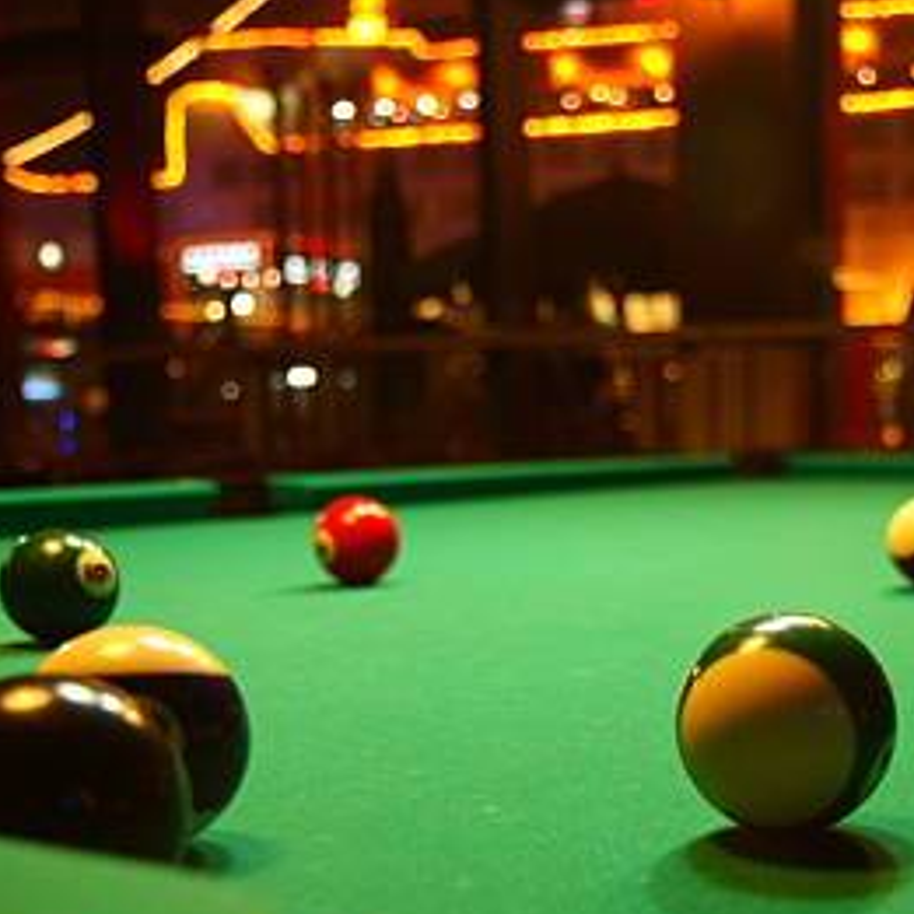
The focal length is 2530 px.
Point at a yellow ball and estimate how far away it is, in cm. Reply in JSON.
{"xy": [786, 723], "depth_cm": 60.3}
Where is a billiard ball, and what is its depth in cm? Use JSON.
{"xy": [50, 768], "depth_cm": 55.8}
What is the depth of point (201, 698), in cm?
61.0
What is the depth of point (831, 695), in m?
0.603
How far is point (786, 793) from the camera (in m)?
0.601
